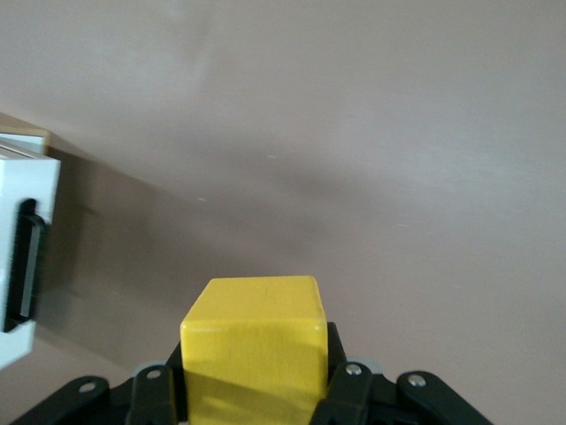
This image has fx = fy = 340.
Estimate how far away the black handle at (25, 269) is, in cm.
49.7
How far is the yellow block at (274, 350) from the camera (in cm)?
11.7
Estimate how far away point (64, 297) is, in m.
0.660
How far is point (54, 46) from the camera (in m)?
0.584
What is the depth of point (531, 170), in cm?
43.2
